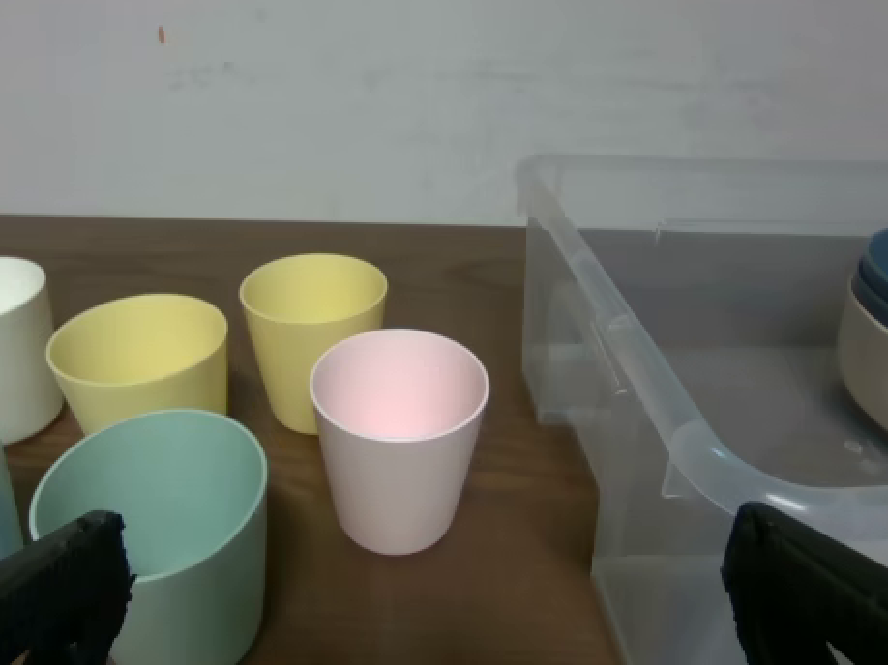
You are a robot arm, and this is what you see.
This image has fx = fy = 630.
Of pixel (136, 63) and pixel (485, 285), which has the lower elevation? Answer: Pixel (485, 285).
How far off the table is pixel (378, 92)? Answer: 0.123 m.
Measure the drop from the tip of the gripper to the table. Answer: 0.167 m.
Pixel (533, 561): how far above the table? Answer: 0.000 m.
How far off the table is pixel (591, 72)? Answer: 0.145 m.
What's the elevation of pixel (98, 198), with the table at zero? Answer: 0.018 m.
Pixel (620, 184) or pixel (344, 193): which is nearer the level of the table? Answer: Pixel (344, 193).
